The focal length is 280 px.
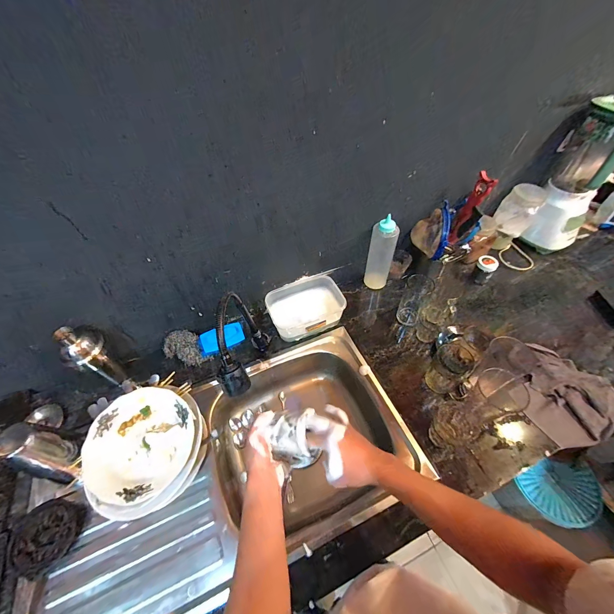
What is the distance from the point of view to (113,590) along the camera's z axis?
0.475m

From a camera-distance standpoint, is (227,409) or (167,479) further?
(227,409)

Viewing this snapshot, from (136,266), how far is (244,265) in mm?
224

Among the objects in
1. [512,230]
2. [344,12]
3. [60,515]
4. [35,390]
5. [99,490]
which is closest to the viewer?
[344,12]

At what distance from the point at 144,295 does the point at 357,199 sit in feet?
1.784

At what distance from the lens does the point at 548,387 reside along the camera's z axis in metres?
0.668

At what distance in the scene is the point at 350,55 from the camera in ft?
1.459

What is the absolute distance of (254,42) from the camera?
406 millimetres

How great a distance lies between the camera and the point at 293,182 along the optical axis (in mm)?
573

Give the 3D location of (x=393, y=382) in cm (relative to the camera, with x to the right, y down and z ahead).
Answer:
(21.4, 18.6, 69.5)

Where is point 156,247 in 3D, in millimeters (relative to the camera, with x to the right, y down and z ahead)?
(-300, -119, 562)

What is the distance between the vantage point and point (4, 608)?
1.517 feet

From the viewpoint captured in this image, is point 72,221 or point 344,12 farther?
point 72,221

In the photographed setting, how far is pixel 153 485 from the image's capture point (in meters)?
0.474

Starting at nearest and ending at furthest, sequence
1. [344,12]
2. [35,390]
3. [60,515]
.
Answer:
[344,12], [60,515], [35,390]

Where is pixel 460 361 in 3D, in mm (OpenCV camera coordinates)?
(365, 130, 671)

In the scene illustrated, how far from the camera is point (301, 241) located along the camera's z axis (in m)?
0.705

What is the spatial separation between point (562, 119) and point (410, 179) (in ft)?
1.509

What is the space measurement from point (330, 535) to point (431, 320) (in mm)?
548

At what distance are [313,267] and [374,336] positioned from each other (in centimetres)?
25.6

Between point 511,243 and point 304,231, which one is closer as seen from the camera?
point 304,231

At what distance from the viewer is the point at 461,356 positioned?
670 millimetres

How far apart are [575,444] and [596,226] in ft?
2.782
